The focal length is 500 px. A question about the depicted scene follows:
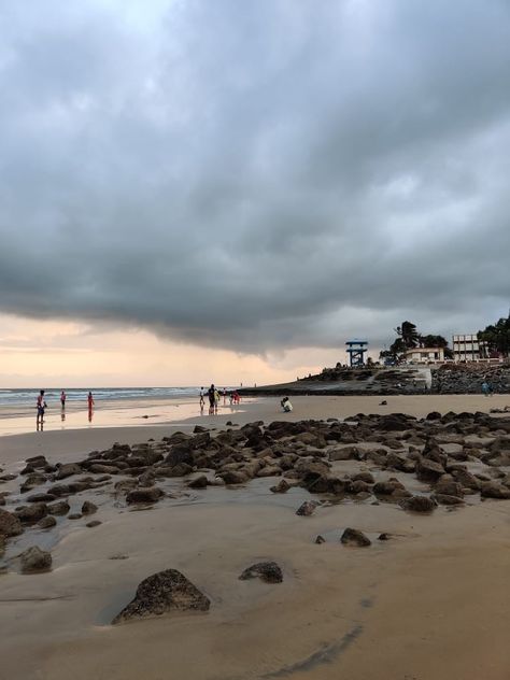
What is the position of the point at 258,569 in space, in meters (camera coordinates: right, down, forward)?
(0.03, 2.08, 4.55)

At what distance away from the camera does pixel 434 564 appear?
4.71 meters

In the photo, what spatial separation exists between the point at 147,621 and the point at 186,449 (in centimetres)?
800

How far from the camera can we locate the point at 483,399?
41156 millimetres

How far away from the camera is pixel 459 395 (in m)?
51.1

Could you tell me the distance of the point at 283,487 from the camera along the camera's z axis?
27.8ft

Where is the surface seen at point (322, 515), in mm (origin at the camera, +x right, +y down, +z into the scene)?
(896, 2344, 6707)

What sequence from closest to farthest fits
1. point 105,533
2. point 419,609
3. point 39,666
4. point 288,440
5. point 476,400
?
point 39,666
point 419,609
point 105,533
point 288,440
point 476,400

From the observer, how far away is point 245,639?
133 inches

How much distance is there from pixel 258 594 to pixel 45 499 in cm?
576

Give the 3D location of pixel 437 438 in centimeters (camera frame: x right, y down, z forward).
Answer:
(535, 289, 1477)

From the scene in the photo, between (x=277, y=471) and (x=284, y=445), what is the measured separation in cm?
361

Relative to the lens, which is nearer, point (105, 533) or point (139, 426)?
point (105, 533)

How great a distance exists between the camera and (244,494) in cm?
846

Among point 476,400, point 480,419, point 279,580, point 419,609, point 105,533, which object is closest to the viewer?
point 419,609

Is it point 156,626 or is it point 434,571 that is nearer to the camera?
point 156,626

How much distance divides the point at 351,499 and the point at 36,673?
5.31 metres

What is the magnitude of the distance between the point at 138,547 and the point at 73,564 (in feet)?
2.35

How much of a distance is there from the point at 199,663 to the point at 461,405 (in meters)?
35.4

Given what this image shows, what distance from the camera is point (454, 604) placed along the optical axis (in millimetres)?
3779

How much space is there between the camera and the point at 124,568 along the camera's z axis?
4973mm

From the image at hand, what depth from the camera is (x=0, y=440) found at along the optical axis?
19500 mm

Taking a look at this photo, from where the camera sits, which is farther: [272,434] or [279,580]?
[272,434]
